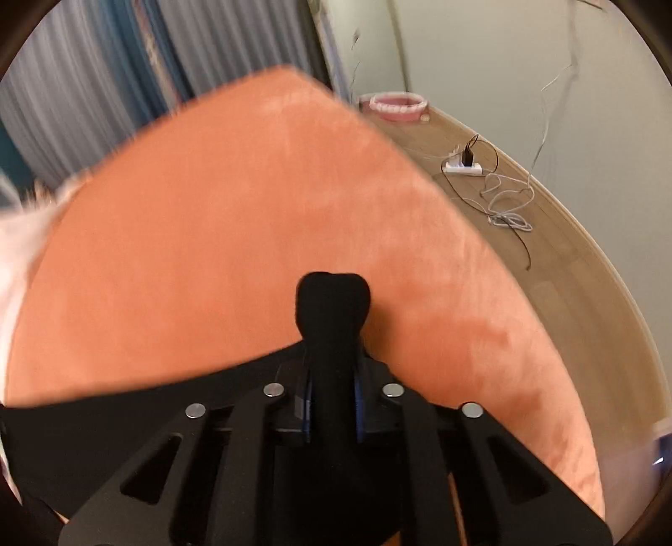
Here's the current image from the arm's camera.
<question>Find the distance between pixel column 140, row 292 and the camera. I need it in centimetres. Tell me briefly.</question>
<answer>The z-distance from the camera to pixel column 140, row 292 is 18.8 cm.</answer>
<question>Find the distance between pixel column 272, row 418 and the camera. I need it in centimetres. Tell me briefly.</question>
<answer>The z-distance from the camera to pixel column 272, row 418 is 6.5 cm.</answer>
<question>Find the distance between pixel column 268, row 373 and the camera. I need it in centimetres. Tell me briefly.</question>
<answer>The z-distance from the camera to pixel column 268, row 373 is 12.7 cm.</answer>
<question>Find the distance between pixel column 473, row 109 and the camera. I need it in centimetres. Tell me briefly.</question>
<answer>The z-distance from the camera to pixel column 473, row 109 is 90.1 cm.</answer>
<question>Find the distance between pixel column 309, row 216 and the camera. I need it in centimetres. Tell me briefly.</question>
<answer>The z-distance from the camera to pixel column 309, row 216 is 19.5 cm.</answer>
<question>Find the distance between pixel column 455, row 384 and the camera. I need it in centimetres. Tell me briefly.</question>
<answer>The z-distance from the camera to pixel column 455, row 384 is 10.8 cm.</answer>
